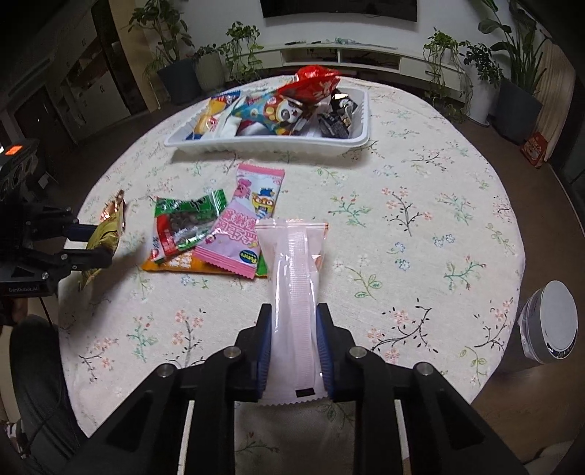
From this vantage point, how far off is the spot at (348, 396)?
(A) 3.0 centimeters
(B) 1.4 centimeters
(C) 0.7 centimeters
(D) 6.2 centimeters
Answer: (D)
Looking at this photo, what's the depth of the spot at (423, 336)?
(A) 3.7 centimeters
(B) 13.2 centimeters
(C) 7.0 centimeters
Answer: (B)
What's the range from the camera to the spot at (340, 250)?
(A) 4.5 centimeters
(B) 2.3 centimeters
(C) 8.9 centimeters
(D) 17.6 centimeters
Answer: (D)
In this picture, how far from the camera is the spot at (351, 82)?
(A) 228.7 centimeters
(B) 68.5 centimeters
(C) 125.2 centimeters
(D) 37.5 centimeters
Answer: (D)
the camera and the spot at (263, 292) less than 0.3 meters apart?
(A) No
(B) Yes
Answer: (B)
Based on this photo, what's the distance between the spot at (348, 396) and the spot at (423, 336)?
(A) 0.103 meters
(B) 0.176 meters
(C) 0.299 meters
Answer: (A)
